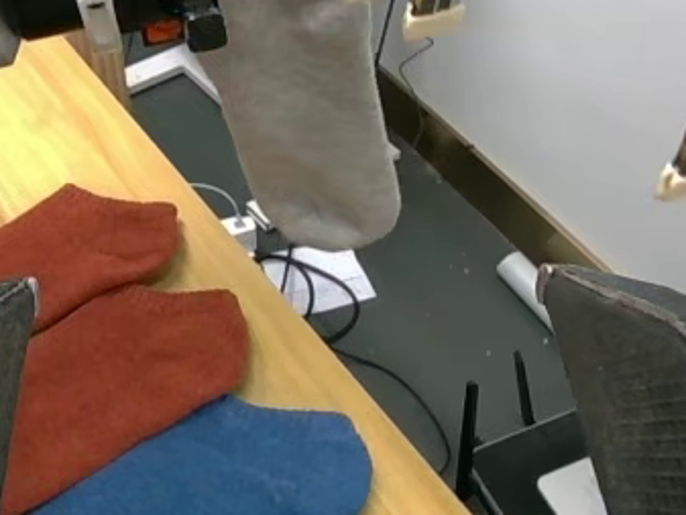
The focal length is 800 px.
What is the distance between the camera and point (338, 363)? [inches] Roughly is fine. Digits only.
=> 17
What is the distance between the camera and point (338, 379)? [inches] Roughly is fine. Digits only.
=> 16
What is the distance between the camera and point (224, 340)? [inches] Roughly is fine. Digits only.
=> 16
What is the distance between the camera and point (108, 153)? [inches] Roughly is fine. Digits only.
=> 20
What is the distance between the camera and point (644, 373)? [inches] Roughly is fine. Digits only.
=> 3
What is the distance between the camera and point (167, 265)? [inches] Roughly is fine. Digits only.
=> 18
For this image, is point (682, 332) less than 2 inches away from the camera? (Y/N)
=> N.
